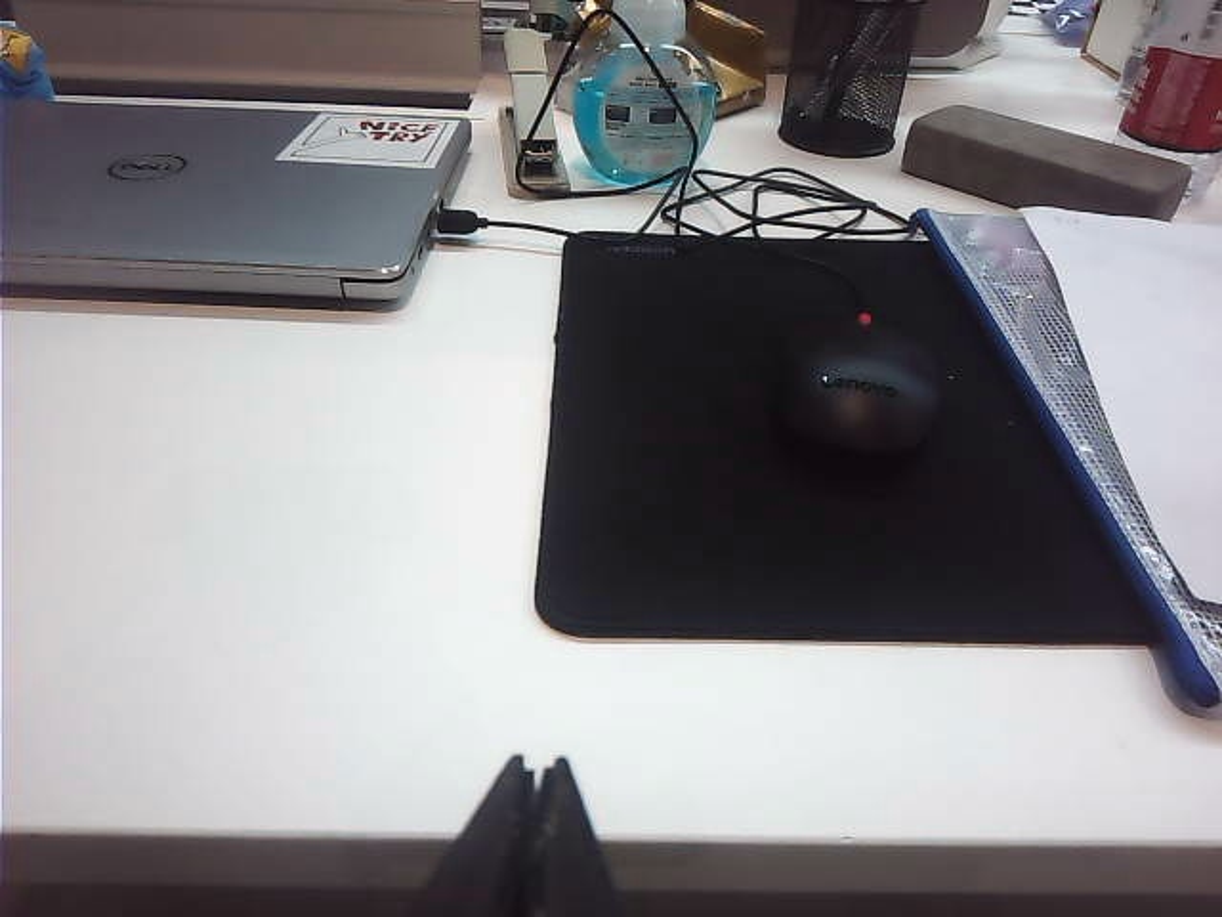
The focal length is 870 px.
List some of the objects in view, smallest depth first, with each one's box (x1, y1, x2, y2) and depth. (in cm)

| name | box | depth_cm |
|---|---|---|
| black mouse pad | [537, 237, 1151, 644] | 30.5 |
| black computer mouse | [779, 313, 939, 457] | 31.8 |
| white paper | [1023, 208, 1222, 602] | 40.5 |
| gray laptop | [0, 101, 470, 309] | 44.3 |
| blue liquid bottle | [573, 0, 720, 183] | 52.4 |
| white paper | [277, 113, 456, 168] | 52.7 |
| gray eraser block | [901, 105, 1191, 220] | 53.7 |
| black mesh pen holder | [779, 0, 924, 157] | 59.2 |

